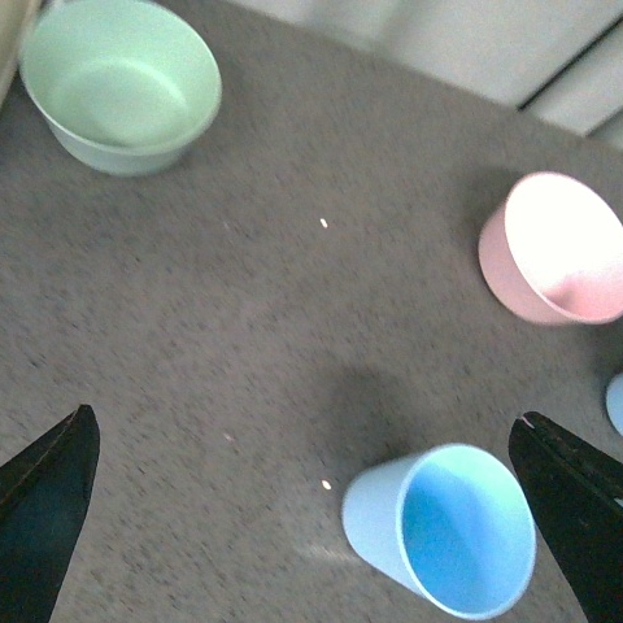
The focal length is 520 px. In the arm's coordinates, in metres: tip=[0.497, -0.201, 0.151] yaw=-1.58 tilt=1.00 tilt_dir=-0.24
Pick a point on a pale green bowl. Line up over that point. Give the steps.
Pale green bowl: pixel (120, 77)
Going straight down, the gripper lands at: (130, 509)
Offset right in the image ~ -0.045 m
Offset up in the image ~ 0.284 m
Image right, in the arm's axes = (cos(yaw), sin(yaw)) = (cos(-1.58), sin(-1.58)) = (-0.009, -1.000)
Image up, in the arm's axes = (-sin(yaw), cos(yaw)) = (1.000, -0.009)
Move = offset right * image right + offset up * image up = -0.045 * (-0.009, -1.000) + 0.284 * (1.000, -0.009) = (0.284, 0.042) m
Target = tip + move = (0.497, -0.201) + (0.284, 0.042) = (0.781, -0.159) m
Distance to move = sqrt(0.284**2 + 0.042**2) = 0.287 m
Lined up already (within 0.02 m)? 0.287 >= 0.02, so no
